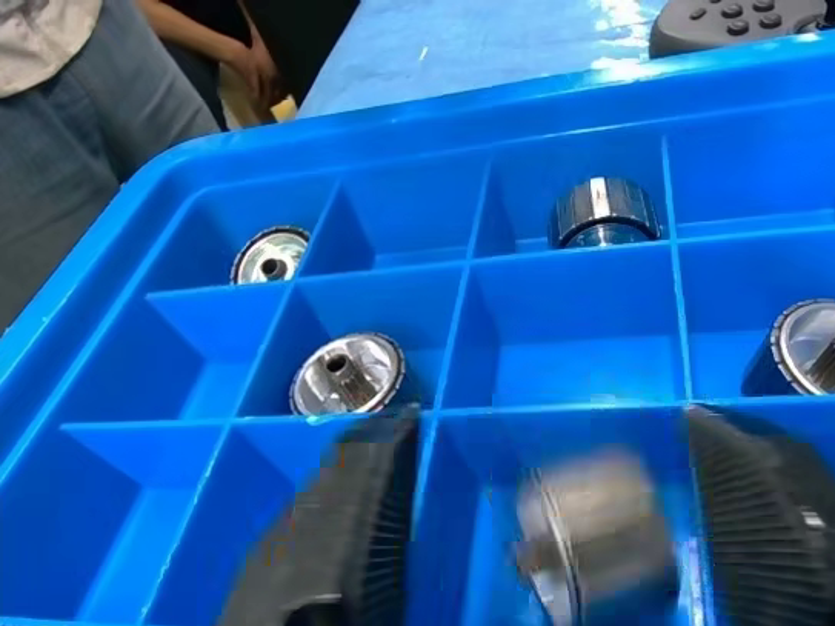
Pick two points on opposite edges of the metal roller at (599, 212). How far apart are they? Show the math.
Actual size ≈ 2.7 cm
Endpoints: (551, 214), (654, 210)
Apparent size = √((654 - 551)² + (214 - 210)²) = 103 px
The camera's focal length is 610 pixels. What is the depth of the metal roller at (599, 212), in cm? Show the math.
Distance = focal length × actual size / apparent size = 610 × 2.7 / 103 = 16.0 cm
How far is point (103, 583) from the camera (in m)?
0.159
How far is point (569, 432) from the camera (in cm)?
12.7
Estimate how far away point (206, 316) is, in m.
0.183
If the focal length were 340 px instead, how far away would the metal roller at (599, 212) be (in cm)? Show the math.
Distance = focal length × actual size / apparent size = 340 × 2.7 / 103 = 8.9 cm
